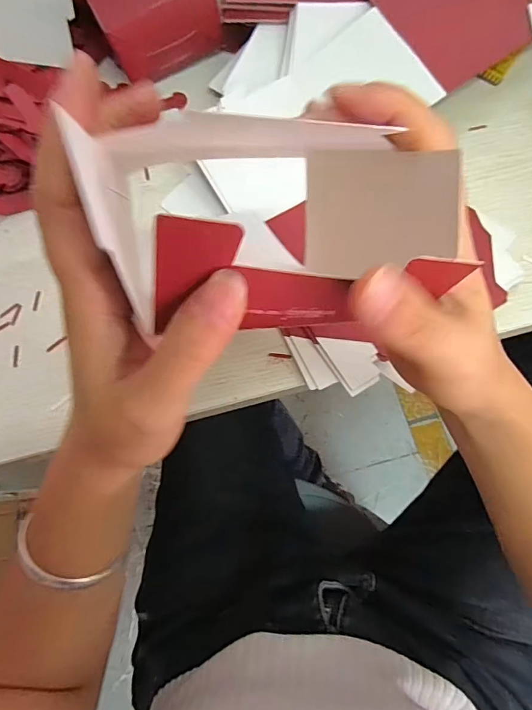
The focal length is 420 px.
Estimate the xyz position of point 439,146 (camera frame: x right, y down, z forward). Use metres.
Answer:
(0.055, -0.066, 0.128)

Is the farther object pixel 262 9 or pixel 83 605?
pixel 262 9

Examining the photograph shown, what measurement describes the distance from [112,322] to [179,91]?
349 mm

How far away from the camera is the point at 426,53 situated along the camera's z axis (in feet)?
1.119

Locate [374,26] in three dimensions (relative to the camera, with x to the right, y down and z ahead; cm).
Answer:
(9.2, -28.0, 33.5)

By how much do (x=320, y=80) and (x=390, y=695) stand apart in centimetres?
46.6

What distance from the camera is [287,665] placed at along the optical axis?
309mm

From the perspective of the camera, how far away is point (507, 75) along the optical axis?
377 millimetres

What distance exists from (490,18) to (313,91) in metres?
0.172

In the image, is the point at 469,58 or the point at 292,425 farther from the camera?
the point at 292,425

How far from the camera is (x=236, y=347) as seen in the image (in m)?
0.311

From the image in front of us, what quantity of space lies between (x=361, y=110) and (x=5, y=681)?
31.0 centimetres

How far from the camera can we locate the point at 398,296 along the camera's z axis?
12.0 cm

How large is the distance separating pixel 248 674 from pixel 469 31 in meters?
0.538

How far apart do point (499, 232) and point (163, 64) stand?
13.07 inches

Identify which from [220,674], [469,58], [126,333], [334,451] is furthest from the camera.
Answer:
[334,451]

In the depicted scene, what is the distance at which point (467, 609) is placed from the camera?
0.367 metres

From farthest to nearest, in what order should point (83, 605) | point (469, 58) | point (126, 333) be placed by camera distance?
point (469, 58), point (83, 605), point (126, 333)

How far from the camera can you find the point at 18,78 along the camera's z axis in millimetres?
370

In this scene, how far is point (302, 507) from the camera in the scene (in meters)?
0.499

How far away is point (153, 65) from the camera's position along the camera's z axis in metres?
0.363

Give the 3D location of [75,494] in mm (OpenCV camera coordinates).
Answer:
(-81, 58, 183)
